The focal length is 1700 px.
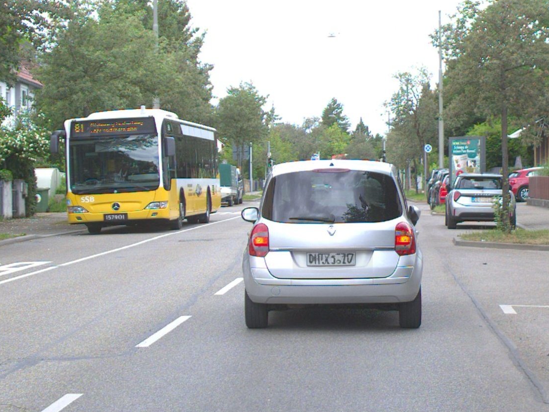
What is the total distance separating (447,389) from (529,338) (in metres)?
3.46

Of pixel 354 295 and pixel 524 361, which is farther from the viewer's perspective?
pixel 354 295

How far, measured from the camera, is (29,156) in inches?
2125

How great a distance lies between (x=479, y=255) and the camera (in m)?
27.9

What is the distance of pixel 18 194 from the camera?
51292mm

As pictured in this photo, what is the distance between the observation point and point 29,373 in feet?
41.3

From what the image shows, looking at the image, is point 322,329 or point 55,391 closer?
point 55,391

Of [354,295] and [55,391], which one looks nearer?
[55,391]

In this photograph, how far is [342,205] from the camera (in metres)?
14.9

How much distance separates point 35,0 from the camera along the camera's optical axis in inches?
1344

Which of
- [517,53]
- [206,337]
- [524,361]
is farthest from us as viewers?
[517,53]

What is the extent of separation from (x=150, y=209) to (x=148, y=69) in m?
8.89

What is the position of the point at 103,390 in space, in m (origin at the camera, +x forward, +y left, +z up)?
(11.52, 1.16, -1.25)

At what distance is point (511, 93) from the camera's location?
34.6m

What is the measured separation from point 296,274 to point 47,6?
2042 cm

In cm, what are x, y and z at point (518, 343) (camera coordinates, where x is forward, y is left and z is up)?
(1409, -203, -114)

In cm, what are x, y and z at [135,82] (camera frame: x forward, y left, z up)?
(5160, 421, 373)

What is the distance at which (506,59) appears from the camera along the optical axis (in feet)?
107

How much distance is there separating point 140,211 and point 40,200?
42.9 feet

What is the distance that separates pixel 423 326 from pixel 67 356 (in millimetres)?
3365

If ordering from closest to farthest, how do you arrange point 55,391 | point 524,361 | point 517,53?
point 55,391 → point 524,361 → point 517,53

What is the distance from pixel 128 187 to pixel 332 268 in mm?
27558

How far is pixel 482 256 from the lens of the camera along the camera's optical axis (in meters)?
27.5
